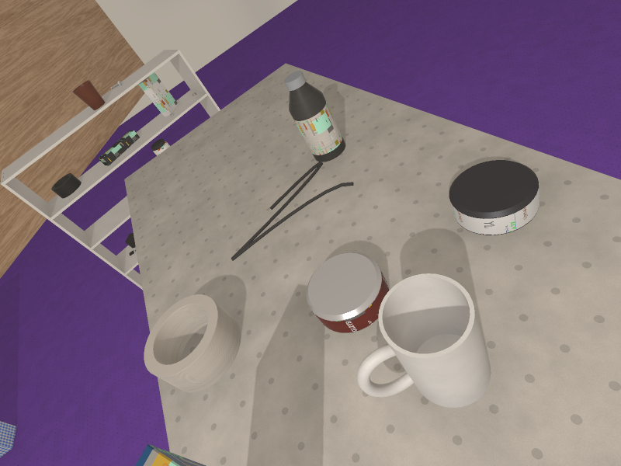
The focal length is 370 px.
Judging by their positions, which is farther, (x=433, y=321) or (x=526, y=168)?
(x=526, y=168)

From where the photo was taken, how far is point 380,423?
0.318m

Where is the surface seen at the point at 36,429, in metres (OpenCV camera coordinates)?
(-1.166, 0.839, 1.583)

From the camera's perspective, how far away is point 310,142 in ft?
1.942

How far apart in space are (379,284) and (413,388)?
9.9cm

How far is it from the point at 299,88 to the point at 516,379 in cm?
44.6

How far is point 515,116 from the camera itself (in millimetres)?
1557

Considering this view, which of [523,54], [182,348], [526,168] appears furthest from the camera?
[523,54]

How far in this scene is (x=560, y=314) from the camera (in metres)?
0.312

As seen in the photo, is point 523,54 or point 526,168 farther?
point 523,54

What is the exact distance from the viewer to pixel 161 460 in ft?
0.639

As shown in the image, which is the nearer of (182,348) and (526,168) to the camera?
(526,168)

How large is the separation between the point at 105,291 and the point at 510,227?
7.152 ft

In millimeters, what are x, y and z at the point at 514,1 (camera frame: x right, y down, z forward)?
(1199, -1363, 2185)

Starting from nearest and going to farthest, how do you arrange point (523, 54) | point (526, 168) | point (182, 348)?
point (526, 168), point (182, 348), point (523, 54)

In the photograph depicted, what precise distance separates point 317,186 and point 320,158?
6.1cm

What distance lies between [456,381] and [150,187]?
2.594 ft

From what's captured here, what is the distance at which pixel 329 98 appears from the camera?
2.488 ft

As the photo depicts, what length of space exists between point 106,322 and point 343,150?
1757mm

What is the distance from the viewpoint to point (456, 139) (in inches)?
20.10

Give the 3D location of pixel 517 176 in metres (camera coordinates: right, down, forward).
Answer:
(0.212, -0.058, 0.380)

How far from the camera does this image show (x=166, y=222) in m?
0.717

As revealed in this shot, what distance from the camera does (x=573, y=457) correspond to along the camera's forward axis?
252mm
